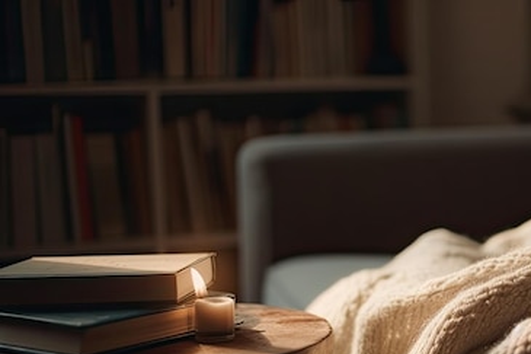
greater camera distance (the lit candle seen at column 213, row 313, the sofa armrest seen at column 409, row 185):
sofa armrest
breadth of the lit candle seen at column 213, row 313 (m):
0.04
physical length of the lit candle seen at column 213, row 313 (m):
0.08
